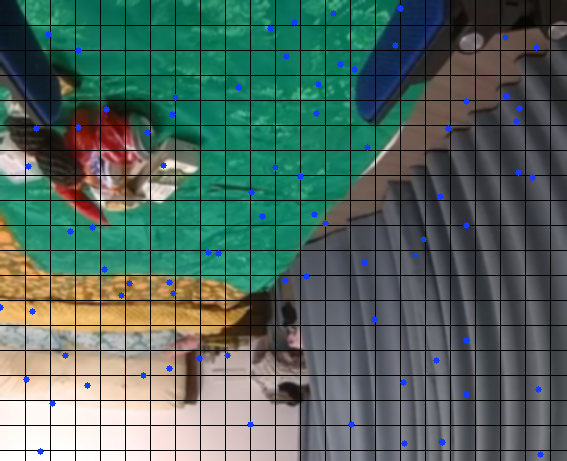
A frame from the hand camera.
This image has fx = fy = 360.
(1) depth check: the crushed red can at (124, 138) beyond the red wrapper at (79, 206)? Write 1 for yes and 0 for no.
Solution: 0
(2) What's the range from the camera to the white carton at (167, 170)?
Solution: 46.0 centimetres.
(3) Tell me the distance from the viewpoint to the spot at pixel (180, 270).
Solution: 93.9 centimetres.
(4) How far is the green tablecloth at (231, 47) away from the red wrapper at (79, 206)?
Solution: 34.6 centimetres.
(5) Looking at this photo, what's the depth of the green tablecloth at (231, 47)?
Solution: 33.4 centimetres.
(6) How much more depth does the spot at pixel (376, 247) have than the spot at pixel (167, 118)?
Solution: 144.1 centimetres.
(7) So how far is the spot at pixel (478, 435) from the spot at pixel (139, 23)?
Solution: 150.7 centimetres.
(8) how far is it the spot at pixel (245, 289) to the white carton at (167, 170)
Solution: 60.3 centimetres.
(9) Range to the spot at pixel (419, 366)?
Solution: 146.0 centimetres.
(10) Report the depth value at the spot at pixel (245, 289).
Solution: 100.9 centimetres.
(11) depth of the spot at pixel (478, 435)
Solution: 104.8 centimetres.
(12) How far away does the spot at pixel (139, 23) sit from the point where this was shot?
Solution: 28.3 centimetres.
